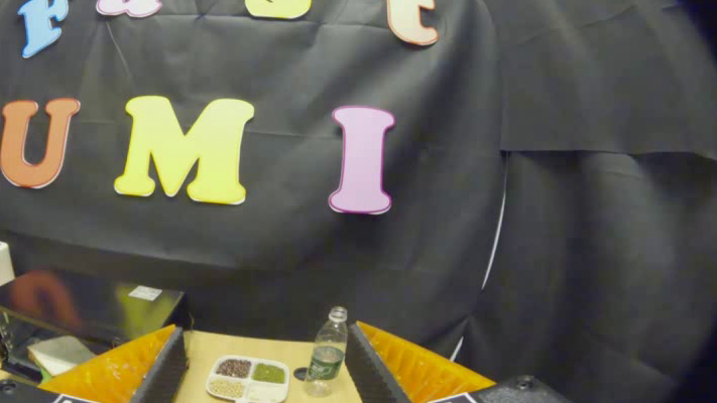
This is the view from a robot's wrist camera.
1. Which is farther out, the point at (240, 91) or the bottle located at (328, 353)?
The point at (240, 91).
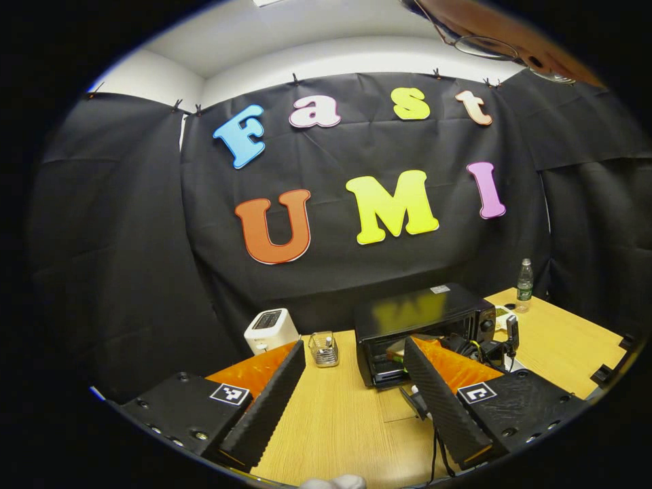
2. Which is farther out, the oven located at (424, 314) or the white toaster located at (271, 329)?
The white toaster.
